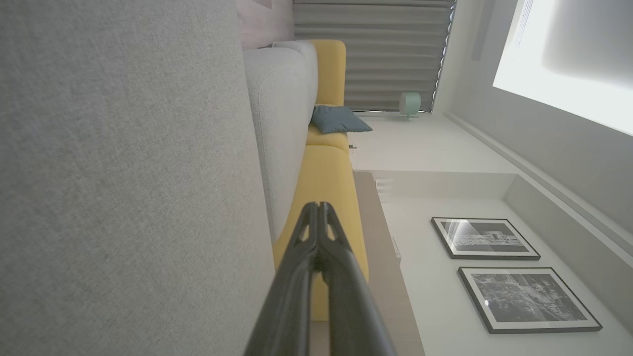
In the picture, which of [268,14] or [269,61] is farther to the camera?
[268,14]

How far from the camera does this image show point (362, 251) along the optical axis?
95.1 cm

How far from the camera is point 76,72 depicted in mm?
116

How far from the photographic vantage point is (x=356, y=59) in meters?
3.395

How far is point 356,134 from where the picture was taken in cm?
290.8

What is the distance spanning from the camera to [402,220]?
1977 mm

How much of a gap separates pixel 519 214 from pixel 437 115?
2120 mm

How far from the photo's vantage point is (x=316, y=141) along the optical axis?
179.9cm

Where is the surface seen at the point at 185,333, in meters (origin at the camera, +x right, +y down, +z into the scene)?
(-0.118, 0.132, 0.214)

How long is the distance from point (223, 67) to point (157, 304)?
0.254 metres

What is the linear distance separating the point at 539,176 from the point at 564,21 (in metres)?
1.347

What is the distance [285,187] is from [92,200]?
0.677 m

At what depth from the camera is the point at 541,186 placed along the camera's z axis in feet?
6.232

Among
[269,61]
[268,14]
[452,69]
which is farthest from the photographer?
[452,69]

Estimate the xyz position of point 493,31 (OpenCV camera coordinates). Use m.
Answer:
(2.082, -1.851, 2.726)

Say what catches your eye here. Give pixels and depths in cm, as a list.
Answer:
- blue-grey pillow [339, 120]: 196.6 cm

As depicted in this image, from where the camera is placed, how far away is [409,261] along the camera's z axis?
1612 millimetres

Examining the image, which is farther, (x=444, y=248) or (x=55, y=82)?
(x=444, y=248)
